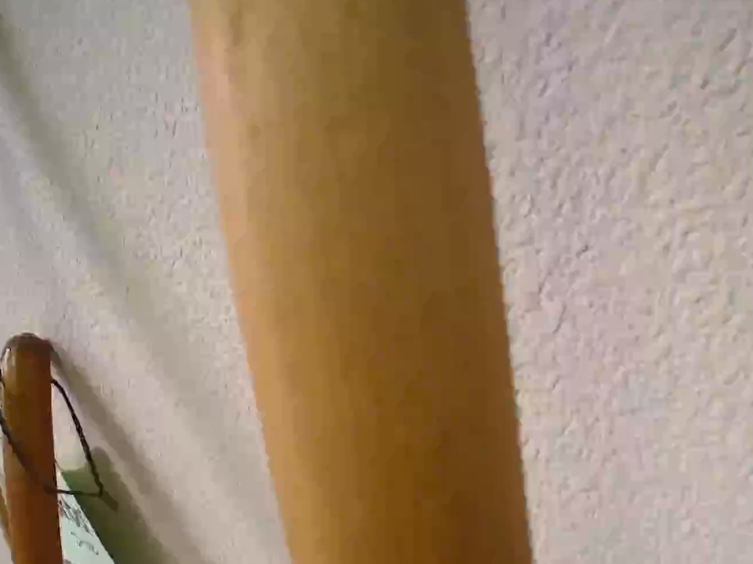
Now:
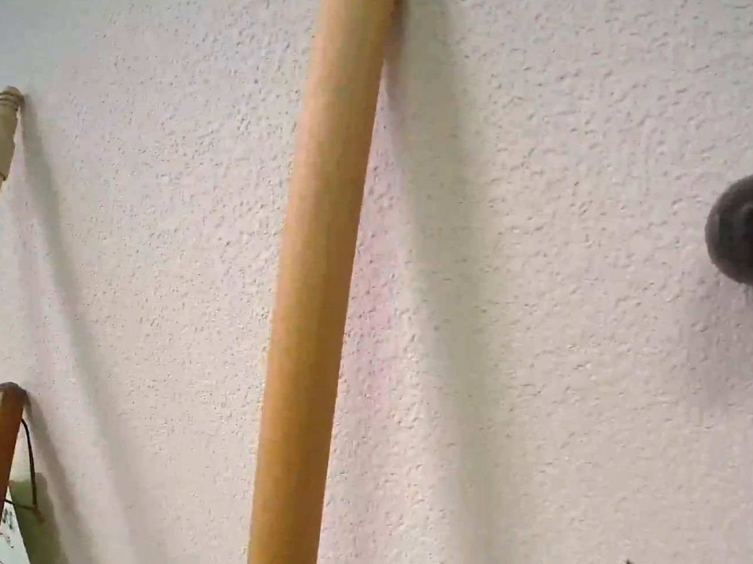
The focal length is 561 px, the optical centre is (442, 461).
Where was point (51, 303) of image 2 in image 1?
[38, 191]
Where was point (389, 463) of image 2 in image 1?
[693, 187]
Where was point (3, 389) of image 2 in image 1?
[15, 345]
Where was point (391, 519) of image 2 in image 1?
[709, 311]
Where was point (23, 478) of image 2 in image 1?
[75, 458]
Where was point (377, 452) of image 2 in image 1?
[661, 172]
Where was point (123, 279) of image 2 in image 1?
[118, 84]
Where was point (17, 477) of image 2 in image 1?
[66, 459]
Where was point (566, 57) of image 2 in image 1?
out of view
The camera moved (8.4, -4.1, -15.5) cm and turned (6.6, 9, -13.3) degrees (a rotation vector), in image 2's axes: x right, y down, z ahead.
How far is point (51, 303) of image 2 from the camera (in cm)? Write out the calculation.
Same point in image 1: (38, 191)
Lens distortion: too large to triangulate
Depth by eye ≈ 40.4 cm
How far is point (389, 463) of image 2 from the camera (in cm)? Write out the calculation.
Same point in image 1: (693, 187)
Lens distortion: too large to triangulate
Depth by eye ≈ 30.8 cm
